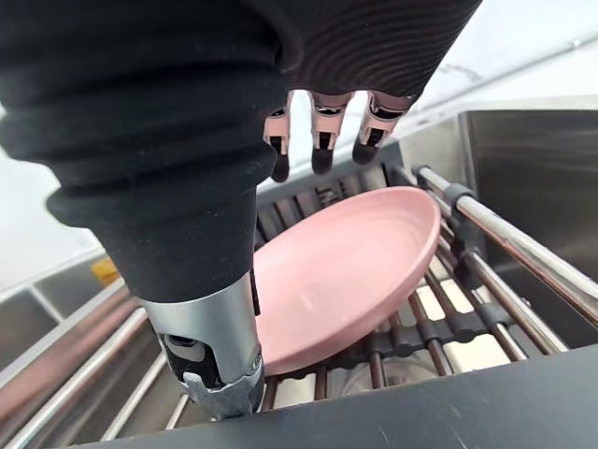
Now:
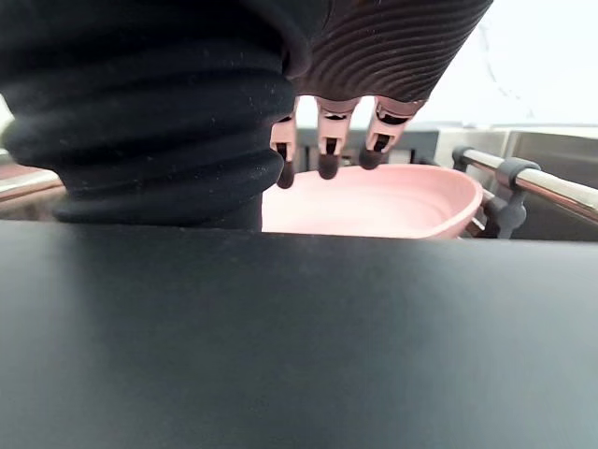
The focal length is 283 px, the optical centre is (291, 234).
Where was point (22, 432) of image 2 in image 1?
out of view
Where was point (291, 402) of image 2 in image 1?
out of view
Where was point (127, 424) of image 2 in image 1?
out of view
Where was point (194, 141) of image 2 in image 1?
on the gripper
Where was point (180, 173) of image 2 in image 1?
on the gripper
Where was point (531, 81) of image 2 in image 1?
[466, 44]
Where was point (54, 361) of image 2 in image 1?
out of view
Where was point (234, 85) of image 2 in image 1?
on the gripper
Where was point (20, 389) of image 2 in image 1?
out of view
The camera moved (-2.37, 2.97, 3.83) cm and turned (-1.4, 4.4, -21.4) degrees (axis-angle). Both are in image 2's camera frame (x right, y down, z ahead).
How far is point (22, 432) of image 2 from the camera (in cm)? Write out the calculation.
Same point in image 1: out of view, so can't triangulate
Depth by eye ≈ 3.1 cm
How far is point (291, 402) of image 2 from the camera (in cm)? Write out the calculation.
Same point in image 1: out of view, so can't triangulate
Depth by eye ≈ 3.1 cm
